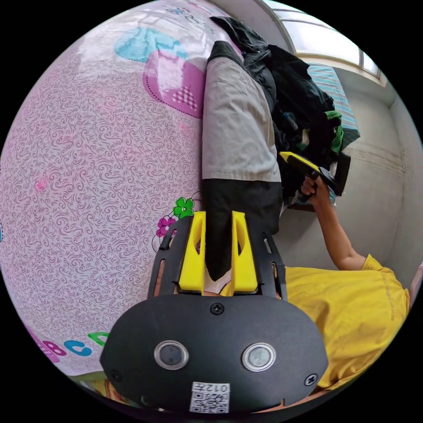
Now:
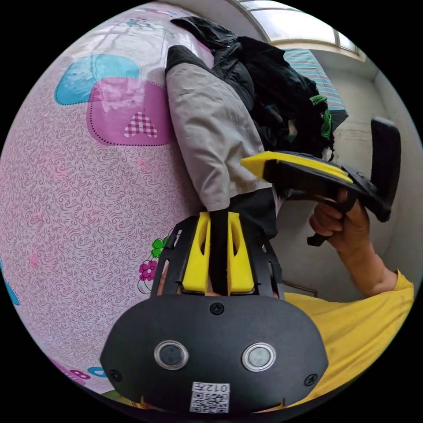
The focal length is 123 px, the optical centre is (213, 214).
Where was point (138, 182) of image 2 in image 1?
[177, 140]
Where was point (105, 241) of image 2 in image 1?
[135, 182]
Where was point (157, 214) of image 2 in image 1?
[186, 174]
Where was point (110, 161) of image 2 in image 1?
[157, 115]
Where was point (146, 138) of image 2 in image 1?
[188, 108]
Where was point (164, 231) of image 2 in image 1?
[188, 192]
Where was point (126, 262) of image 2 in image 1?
[148, 211]
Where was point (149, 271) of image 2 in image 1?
[167, 228]
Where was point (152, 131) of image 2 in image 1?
[193, 105]
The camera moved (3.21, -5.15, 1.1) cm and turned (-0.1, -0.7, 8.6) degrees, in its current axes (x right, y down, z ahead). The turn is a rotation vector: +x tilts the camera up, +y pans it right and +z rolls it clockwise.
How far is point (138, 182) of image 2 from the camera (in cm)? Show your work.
Same point in image 1: (177, 140)
Lens distortion: too large to triangulate
Depth by eye ≈ 13.4 cm
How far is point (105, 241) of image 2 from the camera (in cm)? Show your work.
Same point in image 1: (135, 182)
Lens distortion: too large to triangulate
Depth by eye ≈ 10.3 cm
